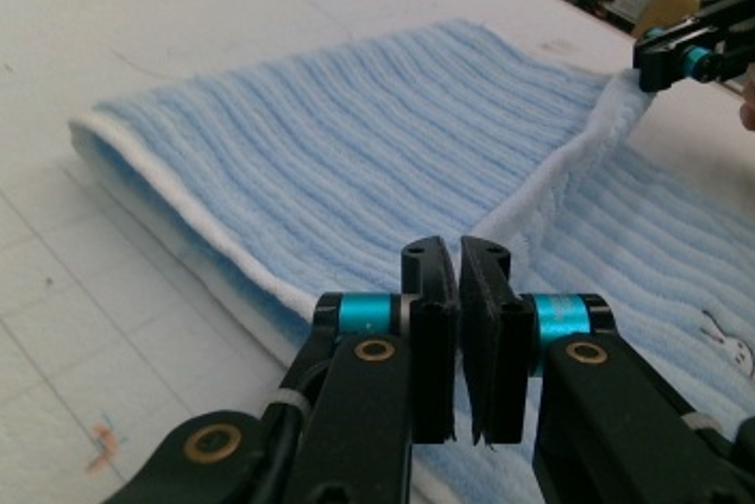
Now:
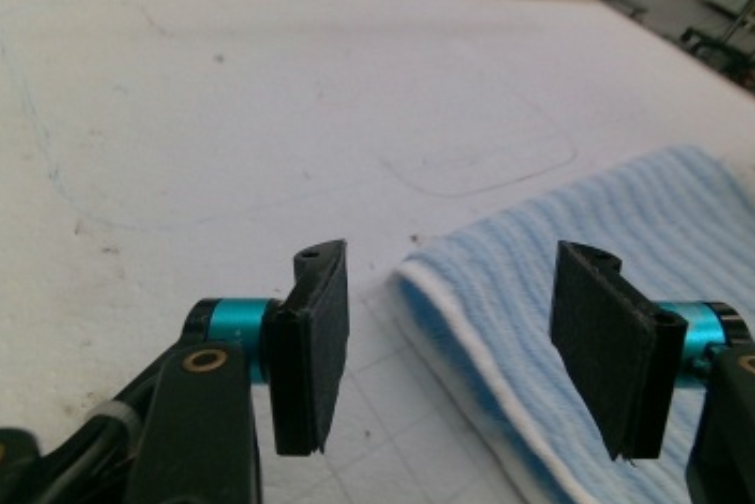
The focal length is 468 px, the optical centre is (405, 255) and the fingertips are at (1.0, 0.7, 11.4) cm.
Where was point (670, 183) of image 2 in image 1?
[431, 47]
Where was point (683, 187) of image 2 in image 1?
[445, 50]
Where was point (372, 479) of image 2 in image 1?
[49, 318]
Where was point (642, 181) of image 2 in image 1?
[398, 45]
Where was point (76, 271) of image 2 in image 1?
out of view
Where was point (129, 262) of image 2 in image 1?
out of view
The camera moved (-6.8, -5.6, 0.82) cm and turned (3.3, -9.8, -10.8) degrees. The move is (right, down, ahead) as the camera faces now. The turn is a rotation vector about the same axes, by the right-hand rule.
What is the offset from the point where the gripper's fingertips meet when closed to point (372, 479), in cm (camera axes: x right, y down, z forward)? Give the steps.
Same point in image 1: (49, 318)
Lens distortion: small
Corrected for the turn = (49, 318) rotated by (-3.3, 9.8, 10.8) degrees = (153, 283)
Parallax in x = 153 - 372 = -219 px
Pixels from centre = 153 - 405 = -252 px
Depth = (focal length * move right - pixels from centre * move ahead) / parallax = (468 * (-6.8) - (-252) * 0.82) / (-219) = (-3182.4 - (-206.64)) / (-219) = -2975.76 / (-219) = 13.6 cm
Right of the camera = (x - centre x) * depth / focal length = (372 - 405) * 13.6 / 468 = -1.0 cm
Down from the camera = (y - centre y) * depth / focal length = (479 - 255) * 13.6 / 468 = 6.5 cm
From the fingertips = (right, down, depth) - fingertips = (-1.0, 6.5, 13.6) - (1.0, 0.7, 11.4) = (-2.0, 5.8, 2.2) cm
Would the fingertips close on that exact spot? no
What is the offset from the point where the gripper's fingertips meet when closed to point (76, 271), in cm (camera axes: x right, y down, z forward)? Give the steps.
Same point in image 1: out of view, so can't triangulate
Estimated depth: about 14.9 cm
Right of the camera = (x - centre x) * depth / focal length = (76 - 405) * 14.9 / 468 = -10.5 cm
Down from the camera = (y - centre y) * depth / focal length = (271 - 255) * 14.9 / 468 = 0.5 cm
From the fingertips = (right, down, depth) - fingertips = (-10.5, 0.5, 14.9) - (1.0, 0.7, 11.4) = (-11.5, -0.2, 3.5) cm
Would the fingertips close on that exact spot? no
